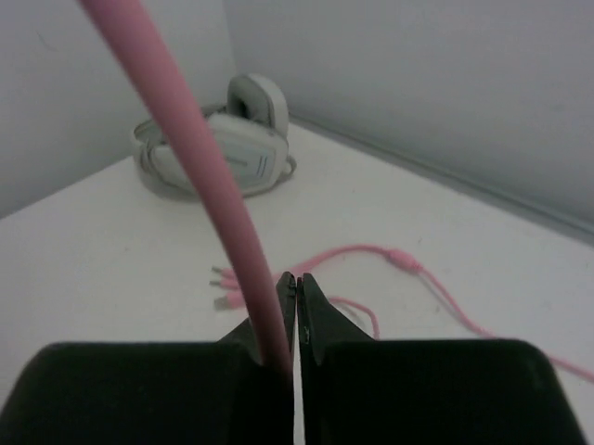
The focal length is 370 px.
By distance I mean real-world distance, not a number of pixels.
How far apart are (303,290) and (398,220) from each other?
302 millimetres

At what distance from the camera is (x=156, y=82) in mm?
47

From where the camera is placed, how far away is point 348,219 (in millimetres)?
409

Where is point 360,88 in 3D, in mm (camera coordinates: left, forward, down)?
(-88, 543, -204)

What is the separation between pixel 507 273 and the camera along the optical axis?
0.339 metres

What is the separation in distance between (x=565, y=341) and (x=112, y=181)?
0.536m

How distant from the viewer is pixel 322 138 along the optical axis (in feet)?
1.766

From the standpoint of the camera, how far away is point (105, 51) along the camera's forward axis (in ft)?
1.802

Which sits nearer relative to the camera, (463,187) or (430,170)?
(463,187)

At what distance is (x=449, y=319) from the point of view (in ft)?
1.015

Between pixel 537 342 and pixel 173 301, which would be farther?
pixel 173 301

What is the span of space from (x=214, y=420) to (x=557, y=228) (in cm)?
45.1

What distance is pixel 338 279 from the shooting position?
1.143ft

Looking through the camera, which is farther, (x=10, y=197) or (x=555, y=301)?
(x=10, y=197)

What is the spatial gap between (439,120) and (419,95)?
1.70 inches

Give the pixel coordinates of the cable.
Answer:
[214, 185]

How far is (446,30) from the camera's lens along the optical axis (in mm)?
419

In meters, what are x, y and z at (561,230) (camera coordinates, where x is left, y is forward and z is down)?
(-0.279, 0.386, 0.006)
